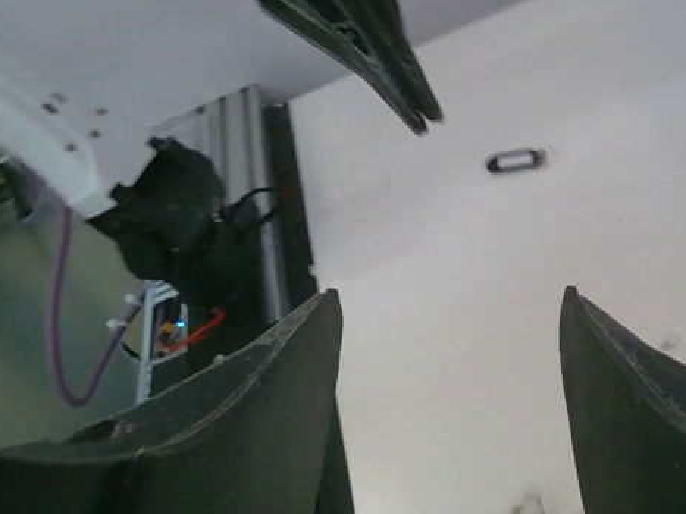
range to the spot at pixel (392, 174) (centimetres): 60
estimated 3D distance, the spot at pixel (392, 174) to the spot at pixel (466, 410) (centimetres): 26
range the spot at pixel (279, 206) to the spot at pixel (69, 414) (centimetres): 25
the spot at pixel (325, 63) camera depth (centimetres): 78
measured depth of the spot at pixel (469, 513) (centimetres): 38
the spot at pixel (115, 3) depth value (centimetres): 71
